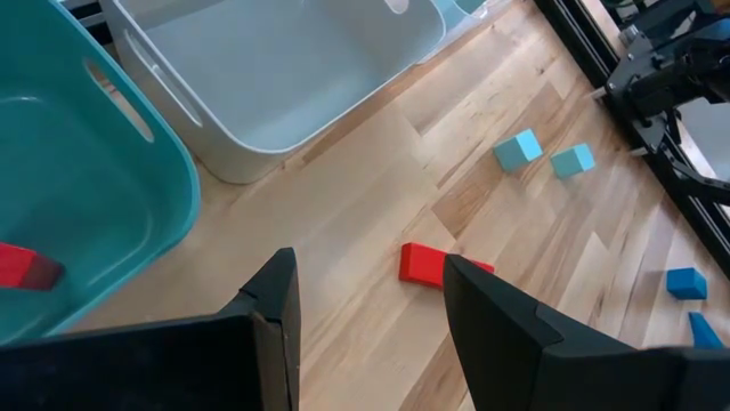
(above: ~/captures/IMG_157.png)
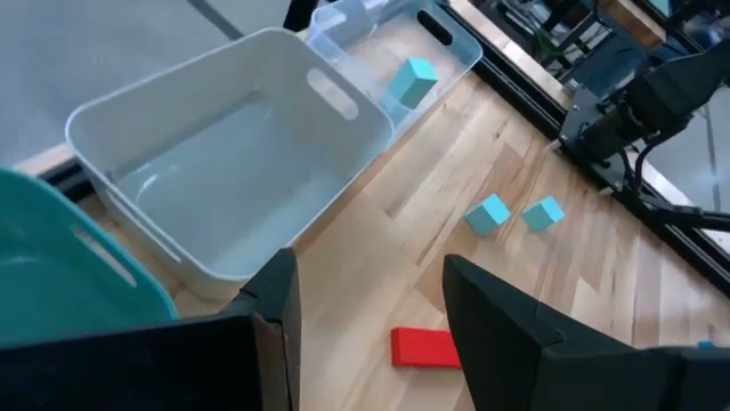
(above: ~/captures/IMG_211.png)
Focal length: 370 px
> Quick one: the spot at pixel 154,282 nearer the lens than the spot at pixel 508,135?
Yes
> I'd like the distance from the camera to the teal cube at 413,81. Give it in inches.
About 15.4 inches
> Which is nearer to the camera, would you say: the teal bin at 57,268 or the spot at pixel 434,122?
The teal bin at 57,268
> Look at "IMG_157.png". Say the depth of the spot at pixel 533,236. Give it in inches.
About 15.1 inches
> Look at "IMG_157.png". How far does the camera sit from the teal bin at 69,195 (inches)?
About 8.0 inches
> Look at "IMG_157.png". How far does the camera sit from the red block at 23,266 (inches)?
About 5.5 inches
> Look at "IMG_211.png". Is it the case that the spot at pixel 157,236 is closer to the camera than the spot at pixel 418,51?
Yes
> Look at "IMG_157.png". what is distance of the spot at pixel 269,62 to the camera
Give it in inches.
About 11.2 inches
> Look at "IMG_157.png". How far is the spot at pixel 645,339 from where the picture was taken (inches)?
About 17.0 inches
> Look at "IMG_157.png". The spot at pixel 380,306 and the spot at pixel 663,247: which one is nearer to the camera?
The spot at pixel 380,306
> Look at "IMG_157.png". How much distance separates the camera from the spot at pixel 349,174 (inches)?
About 11.6 inches
